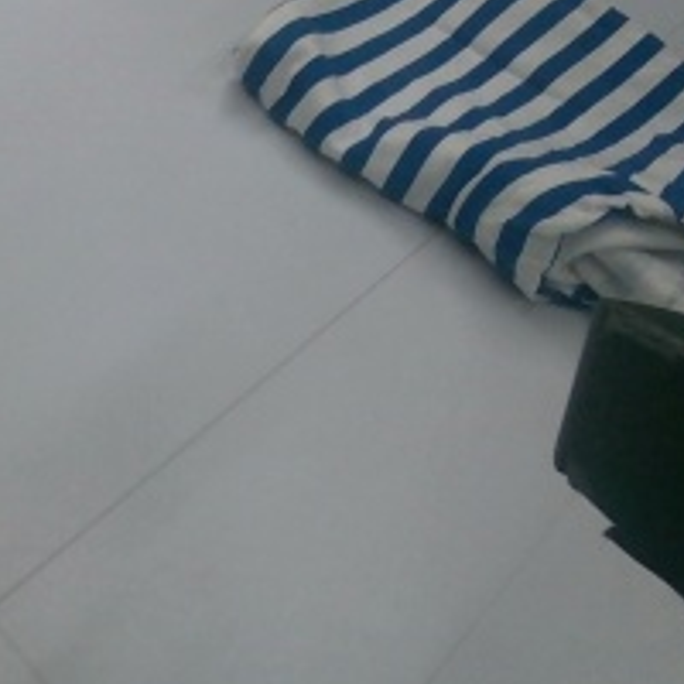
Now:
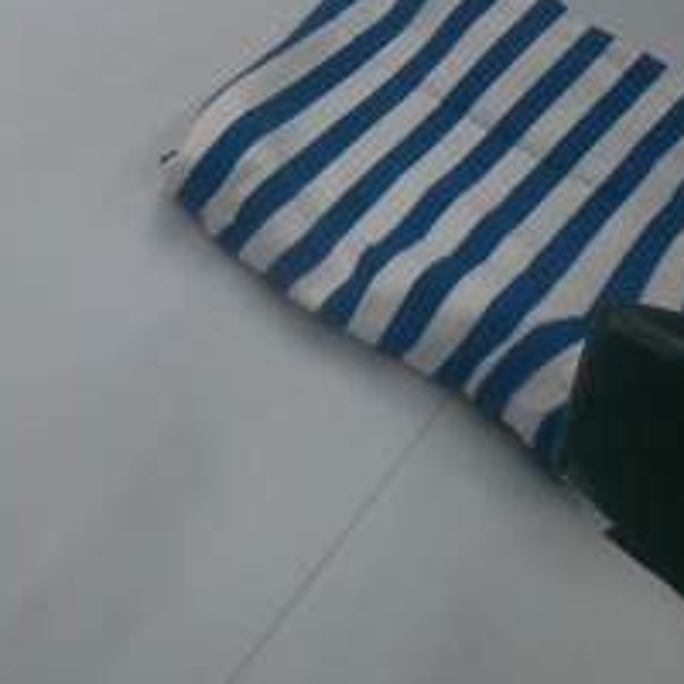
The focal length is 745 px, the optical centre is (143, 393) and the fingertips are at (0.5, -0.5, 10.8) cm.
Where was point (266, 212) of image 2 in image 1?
[310, 84]
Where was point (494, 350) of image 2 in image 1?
[468, 183]
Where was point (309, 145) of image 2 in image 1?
[347, 50]
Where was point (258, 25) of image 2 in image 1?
out of view
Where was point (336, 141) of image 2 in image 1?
[368, 52]
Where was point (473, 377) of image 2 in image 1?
[452, 210]
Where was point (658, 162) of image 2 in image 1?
[616, 89]
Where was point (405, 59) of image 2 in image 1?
[426, 3]
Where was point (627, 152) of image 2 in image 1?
[592, 79]
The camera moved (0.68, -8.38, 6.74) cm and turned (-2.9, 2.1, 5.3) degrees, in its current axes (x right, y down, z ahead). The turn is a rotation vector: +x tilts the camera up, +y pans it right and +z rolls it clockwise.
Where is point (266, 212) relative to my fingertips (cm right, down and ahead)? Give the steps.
Match in image 1: (310, 84)
Lens distortion: small
Without the rotation = (310, 84) rotated by (2.9, -2.1, -5.3) degrees = (254, 28)
Parallax in y = 28 - 212 = -184 px
Pixels from centre = 28 - 393 = -365 px
Depth = (focal length · move down - pixels from centre · move ahead) / parallax = (745 · (-8.38) - (-365) · 6.74) / (-184) = (-6243.1 - (-2460.1)) / (-184) = -3783 / (-184) = 20.6 cm
Right of the camera = (x - centre x) · depth / focal length = (266 - 143) · 20.6 / 745 = 3.4 cm
Down from the camera = (y - centre y) · depth / focal length = (212 - 393) · 20.6 / 745 = -5.0 cm
Offset = (right, down, depth) - fingertips = (3.4, -5.0, 20.6) - (0.5, -0.5, 10.8) = (2.9, -4.5, 9.8) cm
Between the fingers? no
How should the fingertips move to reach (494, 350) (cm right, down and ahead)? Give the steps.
Match in image 1: (468, 183)
Lens distortion: small
Without the rotation = (468, 183) rotated by (2.9, -2.1, -5.3) degrees = (419, 117)
Parallax in y = 117 - 350 = -233 px
Pixels from centre = 117 - 393 = -276 px
Depth = (focal length · move down - pixels from centre · move ahead) / parallax = (745 · (-8.38) - (-276) · 6.74) / (-233) = (-6243.1 - (-1860.24)) / (-233) = -4382.86 / (-233) = 18.8 cm
Right of the camera = (x - centre x) · depth / focal length = (494 - 143) · 18.8 / 745 = 8.9 cm
Down from the camera = (y - centre y) · depth / focal length = (350 - 393) · 18.8 / 745 = -1.1 cm
Offset = (right, down, depth) - fingertips = (8.9, -1.1, 18.8) - (0.5, -0.5, 10.8) = (8.4, -0.6, 8.0) cm
Between the fingers? no
